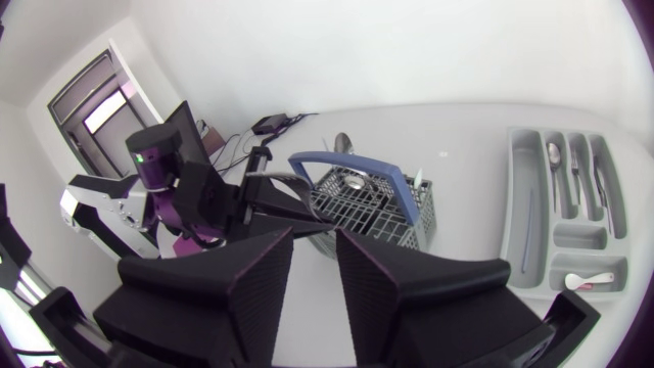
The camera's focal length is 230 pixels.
- Find the distance between the blue handle located at 352,162 and the camera. [centimetres] Number only.
= 28.4
- Report the depth value at the spot at pixel 503,193. [centimetres] Number only.
= 34.6
- Which lies at a shorter distance from the camera: the spot at pixel 390,75 or the spot at pixel 129,90?
= spot at pixel 390,75
- distance from camera to the spot at pixel 485,291? [centimetres] Number only.
= 3.8
- Find the distance between the spot at pixel 132,106 and the camera. [centimetres] Number only.
= 314.9
- Can you measure the spot at pixel 390,75 to the blue handle located at 352,162? [centimetres] Number only.
= 61.7
- How far is the spot at pixel 129,90 located from the spot at pixel 275,87? [centimetres] Number only.
= 365.3
